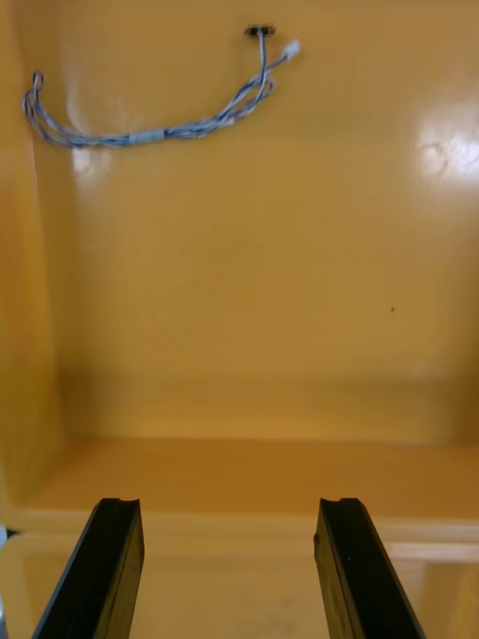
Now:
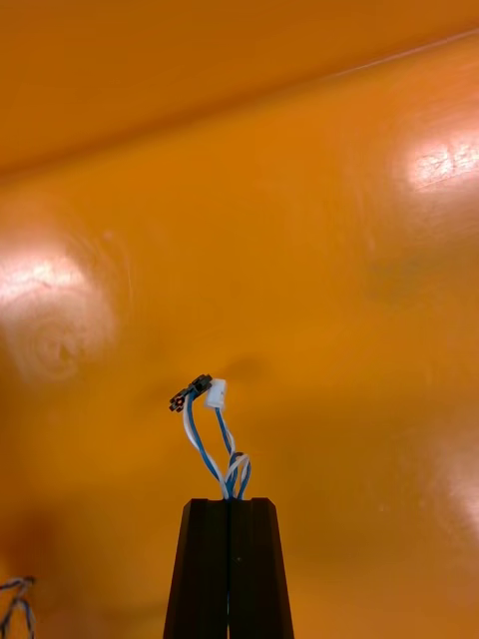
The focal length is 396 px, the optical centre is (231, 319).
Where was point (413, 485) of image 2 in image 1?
[289, 257]
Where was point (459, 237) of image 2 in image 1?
[358, 114]
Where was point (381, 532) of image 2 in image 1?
[263, 280]
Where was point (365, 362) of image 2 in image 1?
[283, 172]
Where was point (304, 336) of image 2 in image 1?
[254, 145]
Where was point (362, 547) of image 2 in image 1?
[250, 286]
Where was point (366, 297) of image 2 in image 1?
[296, 132]
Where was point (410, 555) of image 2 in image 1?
[275, 300]
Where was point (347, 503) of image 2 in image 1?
[249, 256]
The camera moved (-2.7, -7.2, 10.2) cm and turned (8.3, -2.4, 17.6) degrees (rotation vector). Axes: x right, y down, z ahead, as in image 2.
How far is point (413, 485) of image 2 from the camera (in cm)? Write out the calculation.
In image 1: (289, 257)
Lens distortion: small
With the camera's turn undone = (289, 257) rotated by (-8.3, 2.4, -17.6) degrees = (292, 297)
Parallax in y = 297 - 485 = -188 px
Pixels from centre = 297 - 319 = -22 px
Depth = (focal length * move down - pixels from centre * move ahead) / parallax = (396 * (-7.2) - (-22) * 10.2) / (-188) = (-2851.2 - (-224.4)) / (-188) = -2626.8 / (-188) = 14.0 cm
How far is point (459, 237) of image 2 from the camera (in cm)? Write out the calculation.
In image 1: (358, 114)
Lens distortion: small
With the camera's turn undone = (358, 114) rotated by (-8.3, 2.4, -17.6) degrees = (311, 151)
Parallax in x = 311 - 459 = -148 px
Pixels from centre = 311 - 231 = 80 px
Depth = (focal length * move right - pixels from centre * move ahead) / parallax = (396 * (-2.7) - 80 * 10.2) / (-148) = (-1069.2 - 816) / (-148) = -1885.2 / (-148) = 12.7 cm
